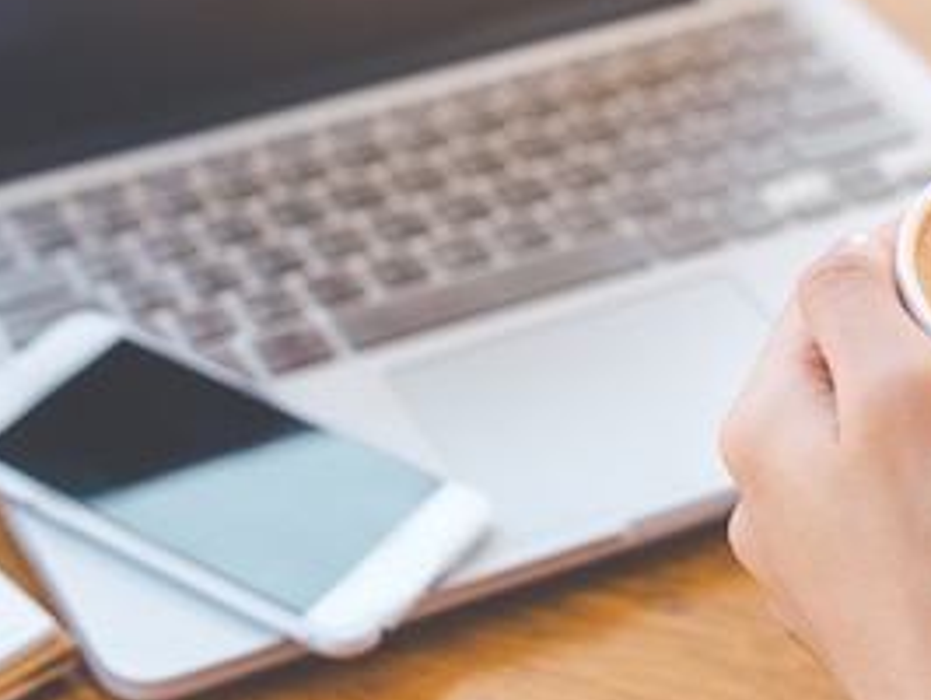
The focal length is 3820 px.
How far away does the laptop touchpad near (593,407) sit from the point where this was shot?
About 937 mm
From this vantage point, how far off is the white smartphone near (208,481)?
About 895 mm
In this photo, does the laptop keyboard near (456,201) lie less than 2000 mm from the point the shot was taken from? Write 1 for yes and 0 for no.
1
How much further away from here is the spot at (663,162) than the spot at (379,523)?
About 142 mm
Q: distance between the laptop keyboard near (456,201) and the laptop touchpad near (593,407)?
About 92 mm
The spot at (729,138) — depth?
About 1040 mm
please estimate depth for the spot at (642,369)
About 951 mm
Please compute the straight-line distance between the white smartphone near (208,481) and the spot at (379,523).
About 42 mm
